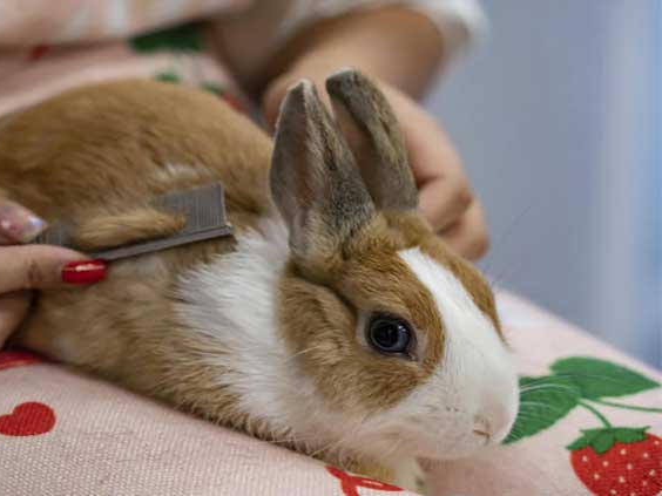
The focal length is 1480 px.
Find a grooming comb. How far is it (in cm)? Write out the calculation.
Pixel: (180, 203)
Endpoints: (34, 243), (224, 210)
Apparent span = √((224 − 34)² + (243 − 210)²) = 193 px
True span ≈ 6.5 cm
Distance from the camera = focal length × true span / apparent span = 1480 × 6.5 / 193 = 49.8 cm
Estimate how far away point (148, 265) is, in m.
0.501
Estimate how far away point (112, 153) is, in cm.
52.0
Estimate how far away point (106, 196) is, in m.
0.513
